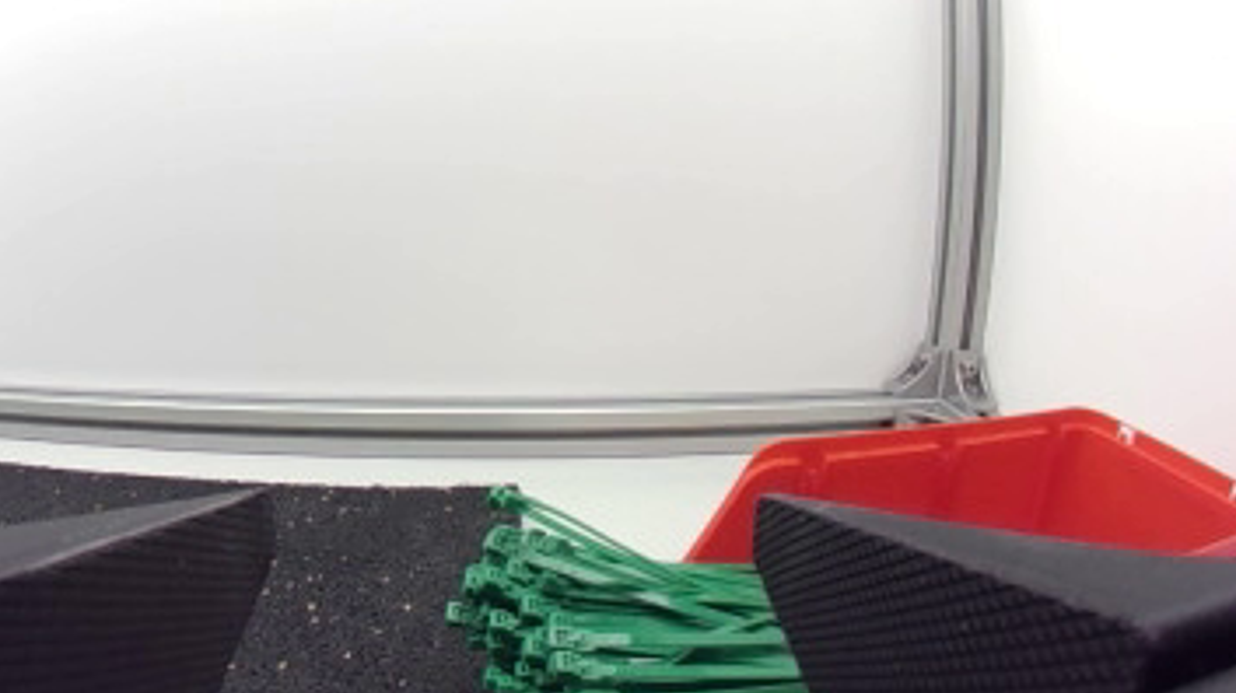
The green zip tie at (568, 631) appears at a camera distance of 23.6cm.
